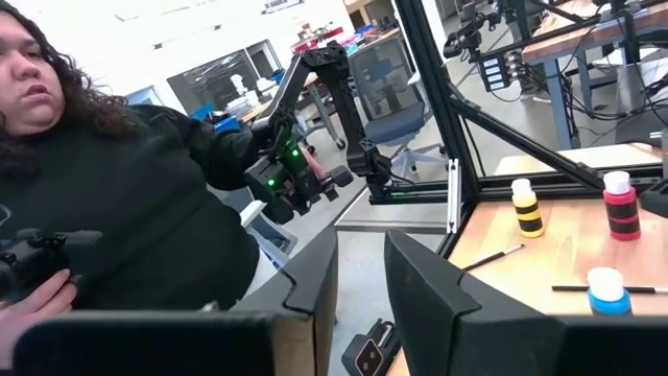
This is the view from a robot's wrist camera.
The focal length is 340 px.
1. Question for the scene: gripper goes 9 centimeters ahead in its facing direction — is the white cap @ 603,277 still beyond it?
yes
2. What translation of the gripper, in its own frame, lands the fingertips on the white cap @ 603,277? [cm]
right 26.4 centimeters / down 15.1 centimeters / forward 19.0 centimeters
